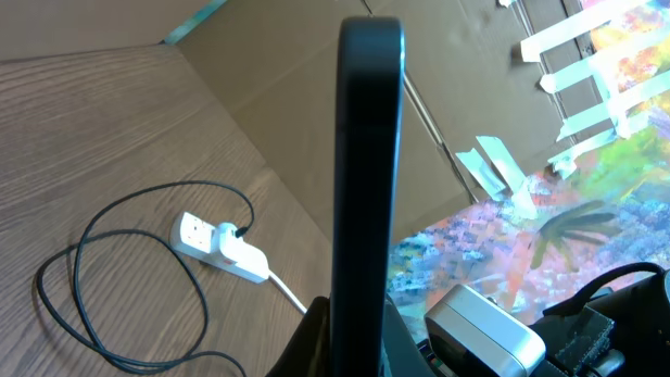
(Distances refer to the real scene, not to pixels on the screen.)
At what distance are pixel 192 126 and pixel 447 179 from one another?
685 mm

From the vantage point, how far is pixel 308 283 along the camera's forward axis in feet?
2.792

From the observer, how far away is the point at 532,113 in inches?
36.33

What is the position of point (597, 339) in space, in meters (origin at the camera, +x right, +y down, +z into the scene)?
(0.107, 0.062, 0.141)

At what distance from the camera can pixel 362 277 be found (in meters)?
0.061

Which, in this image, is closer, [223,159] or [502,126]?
[223,159]

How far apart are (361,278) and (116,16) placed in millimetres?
678

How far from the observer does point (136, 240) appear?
48.9cm

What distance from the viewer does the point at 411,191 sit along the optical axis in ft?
3.363

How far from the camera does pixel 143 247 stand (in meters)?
0.494

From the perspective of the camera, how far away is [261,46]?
0.875 metres

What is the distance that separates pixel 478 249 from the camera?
1116 millimetres

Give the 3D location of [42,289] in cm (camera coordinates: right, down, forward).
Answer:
(-29.6, 10.2, 35.8)

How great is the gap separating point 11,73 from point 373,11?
686mm

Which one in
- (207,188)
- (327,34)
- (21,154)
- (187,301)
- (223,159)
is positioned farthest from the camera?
(327,34)

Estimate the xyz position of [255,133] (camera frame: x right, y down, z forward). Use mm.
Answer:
(-216, -151, 967)

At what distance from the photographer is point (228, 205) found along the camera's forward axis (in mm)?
725

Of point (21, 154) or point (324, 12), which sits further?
point (324, 12)

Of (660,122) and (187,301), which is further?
(660,122)

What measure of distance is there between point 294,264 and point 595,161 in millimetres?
880

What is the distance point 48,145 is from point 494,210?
41.25 inches

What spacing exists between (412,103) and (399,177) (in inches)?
8.27

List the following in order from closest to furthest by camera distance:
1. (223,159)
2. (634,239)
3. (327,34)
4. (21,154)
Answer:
(21,154), (223,159), (327,34), (634,239)
